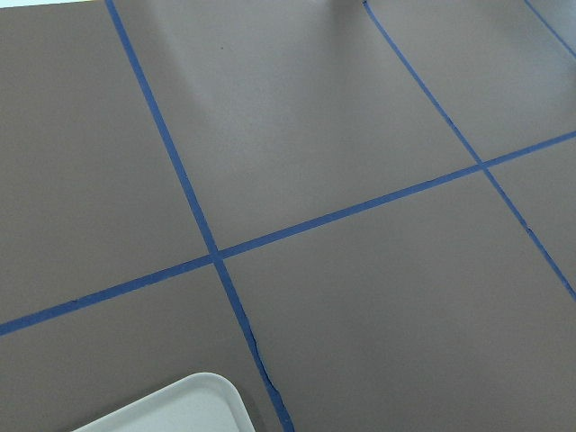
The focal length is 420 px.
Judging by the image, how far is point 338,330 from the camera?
0.43 metres

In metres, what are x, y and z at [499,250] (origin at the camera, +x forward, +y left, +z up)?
(0.527, -0.265, -0.041)

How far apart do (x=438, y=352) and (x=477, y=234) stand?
17.0cm

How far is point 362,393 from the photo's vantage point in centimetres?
40.3

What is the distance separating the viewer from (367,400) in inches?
15.81

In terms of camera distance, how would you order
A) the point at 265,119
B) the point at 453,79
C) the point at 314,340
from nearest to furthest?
the point at 314,340
the point at 265,119
the point at 453,79

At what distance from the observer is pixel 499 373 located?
44.8 centimetres

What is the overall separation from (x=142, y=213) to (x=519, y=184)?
1.663ft

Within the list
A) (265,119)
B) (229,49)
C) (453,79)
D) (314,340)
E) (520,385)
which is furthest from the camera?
(453,79)

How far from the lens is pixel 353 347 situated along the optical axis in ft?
1.39

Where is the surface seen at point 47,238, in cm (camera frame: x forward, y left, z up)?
(39.8, 23.0, -2.0)

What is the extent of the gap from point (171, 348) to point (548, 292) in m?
0.45

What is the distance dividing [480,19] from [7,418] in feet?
2.95

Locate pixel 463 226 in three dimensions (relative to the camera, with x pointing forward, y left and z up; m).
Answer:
(0.531, -0.221, -0.010)

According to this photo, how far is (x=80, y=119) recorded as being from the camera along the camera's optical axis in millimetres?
468

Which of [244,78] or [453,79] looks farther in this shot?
[453,79]

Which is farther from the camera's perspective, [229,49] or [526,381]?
[229,49]

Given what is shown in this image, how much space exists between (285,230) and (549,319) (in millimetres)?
333

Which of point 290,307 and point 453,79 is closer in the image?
point 290,307

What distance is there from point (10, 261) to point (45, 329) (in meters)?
0.07

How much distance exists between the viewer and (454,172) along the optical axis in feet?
1.88

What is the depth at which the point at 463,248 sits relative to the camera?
515mm

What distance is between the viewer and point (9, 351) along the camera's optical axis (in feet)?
1.14
